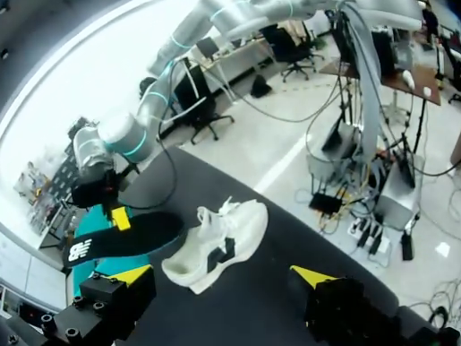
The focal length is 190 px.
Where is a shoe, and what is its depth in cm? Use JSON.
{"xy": [215, 245], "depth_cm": 39.9}
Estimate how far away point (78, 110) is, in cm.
208.3
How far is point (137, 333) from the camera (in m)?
0.425
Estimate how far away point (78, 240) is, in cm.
26.9
